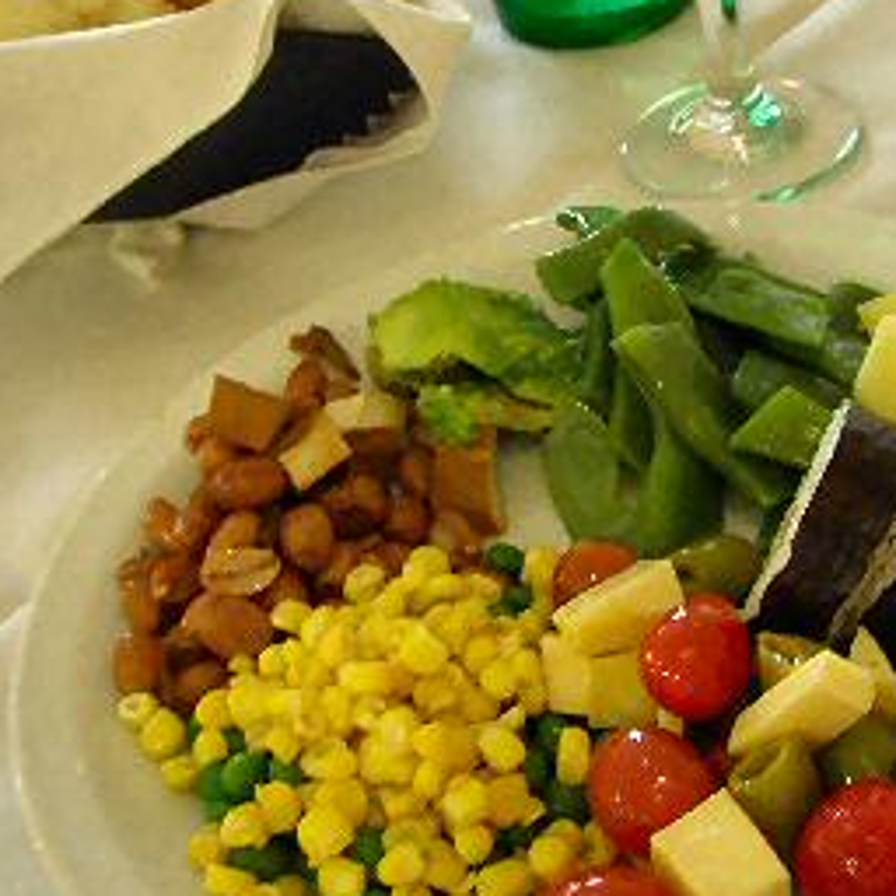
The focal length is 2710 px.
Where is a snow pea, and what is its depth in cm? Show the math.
Pixel: (698, 407)
Edges: (635, 330), (775, 502)
Size in the image = √((775 − 635)² + (502 − 330)²) = 222 px
Physical size ≈ 5.0 cm
Distance from the camera = focal length × physical size / size in the image = 2710 × 5.0 / 222 = 61.0 cm
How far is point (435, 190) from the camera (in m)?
0.742
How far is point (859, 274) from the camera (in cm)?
64.8
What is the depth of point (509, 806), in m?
0.553
